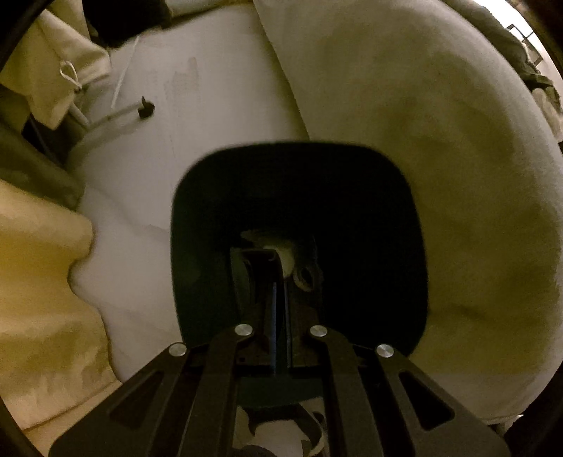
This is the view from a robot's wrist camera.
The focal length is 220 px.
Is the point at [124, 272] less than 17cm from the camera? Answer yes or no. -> no
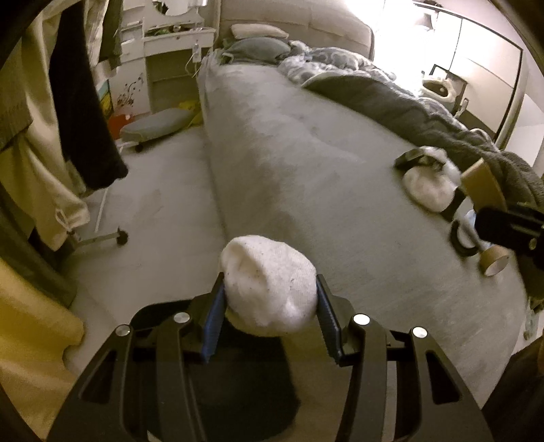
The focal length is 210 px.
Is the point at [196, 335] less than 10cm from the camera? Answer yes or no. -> yes
